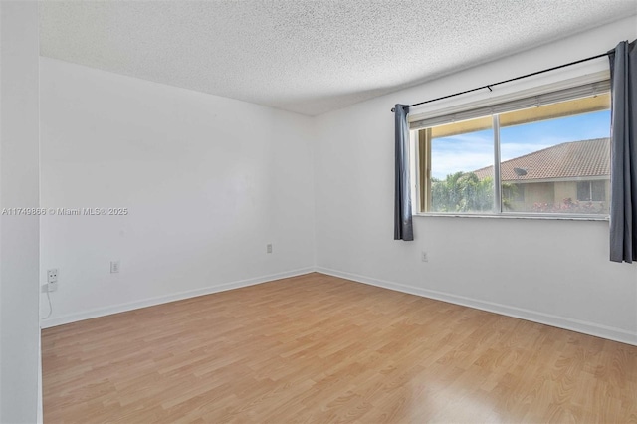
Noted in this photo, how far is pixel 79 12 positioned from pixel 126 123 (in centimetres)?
119

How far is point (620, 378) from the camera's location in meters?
1.84

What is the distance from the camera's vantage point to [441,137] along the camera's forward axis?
3.51 meters

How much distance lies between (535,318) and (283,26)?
3150 millimetres

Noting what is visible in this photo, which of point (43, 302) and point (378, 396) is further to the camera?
point (43, 302)

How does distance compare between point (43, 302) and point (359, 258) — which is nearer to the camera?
point (43, 302)

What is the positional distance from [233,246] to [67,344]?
1.87m

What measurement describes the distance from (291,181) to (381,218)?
4.74ft

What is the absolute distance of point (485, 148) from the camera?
3150 mm

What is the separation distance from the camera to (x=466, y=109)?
319cm

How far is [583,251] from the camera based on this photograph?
8.16ft

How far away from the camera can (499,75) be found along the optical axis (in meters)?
2.89

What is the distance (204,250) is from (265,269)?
0.89m

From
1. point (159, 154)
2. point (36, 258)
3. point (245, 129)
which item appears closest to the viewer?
point (36, 258)

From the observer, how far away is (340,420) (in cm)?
153

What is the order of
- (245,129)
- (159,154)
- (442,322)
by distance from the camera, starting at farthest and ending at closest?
(245,129) > (159,154) > (442,322)

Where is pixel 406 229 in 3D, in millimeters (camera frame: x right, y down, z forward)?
(982, 194, 3518)

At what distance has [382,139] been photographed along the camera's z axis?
3.88 meters

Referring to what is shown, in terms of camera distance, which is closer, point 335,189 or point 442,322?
point 442,322

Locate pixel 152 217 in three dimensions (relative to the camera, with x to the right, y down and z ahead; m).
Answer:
(-1.74, 0.06, 3.32)

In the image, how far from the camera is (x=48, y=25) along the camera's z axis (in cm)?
226

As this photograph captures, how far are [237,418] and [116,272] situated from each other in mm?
2244

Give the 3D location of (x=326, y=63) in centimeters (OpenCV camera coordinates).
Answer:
(8, -140, 296)
